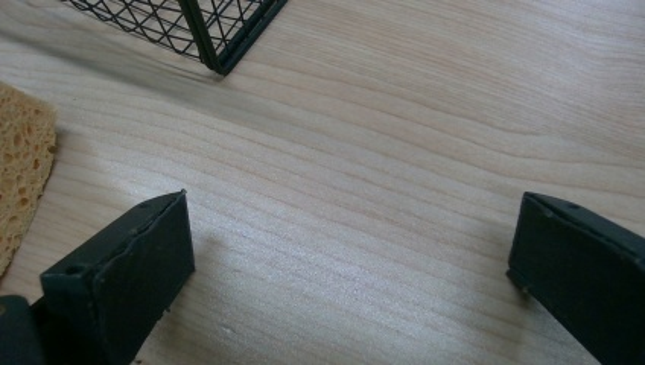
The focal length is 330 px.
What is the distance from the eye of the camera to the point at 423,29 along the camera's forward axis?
141mm

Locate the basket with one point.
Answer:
[221, 38]

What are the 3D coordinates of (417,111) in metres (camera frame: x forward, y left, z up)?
(0.121, -0.035, 0.026)

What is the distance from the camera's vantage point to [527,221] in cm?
7.8

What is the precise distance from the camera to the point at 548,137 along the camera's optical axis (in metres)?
0.116

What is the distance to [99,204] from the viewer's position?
10.5 centimetres

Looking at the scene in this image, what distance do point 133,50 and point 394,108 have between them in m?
0.109

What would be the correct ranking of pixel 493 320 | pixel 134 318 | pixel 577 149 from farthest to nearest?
pixel 577 149
pixel 493 320
pixel 134 318

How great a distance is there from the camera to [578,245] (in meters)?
0.066

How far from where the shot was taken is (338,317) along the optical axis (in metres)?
0.090

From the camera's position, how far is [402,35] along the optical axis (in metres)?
0.139

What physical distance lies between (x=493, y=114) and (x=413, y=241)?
0.194 feet

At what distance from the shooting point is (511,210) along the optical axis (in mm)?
104

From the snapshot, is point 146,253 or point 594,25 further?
point 594,25

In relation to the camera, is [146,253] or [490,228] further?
[490,228]

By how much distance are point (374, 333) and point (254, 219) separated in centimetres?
4.8

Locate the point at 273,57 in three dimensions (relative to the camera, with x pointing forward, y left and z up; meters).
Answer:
(0.134, 0.020, 0.051)

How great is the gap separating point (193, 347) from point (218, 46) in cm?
11.0
